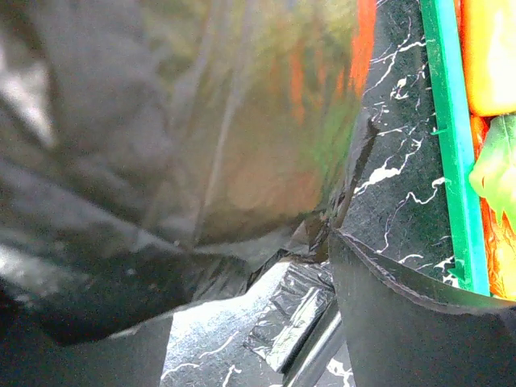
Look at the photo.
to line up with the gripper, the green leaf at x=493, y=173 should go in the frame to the left.
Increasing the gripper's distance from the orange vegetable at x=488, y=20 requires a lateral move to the left.
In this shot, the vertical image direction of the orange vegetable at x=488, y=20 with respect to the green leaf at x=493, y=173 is up.
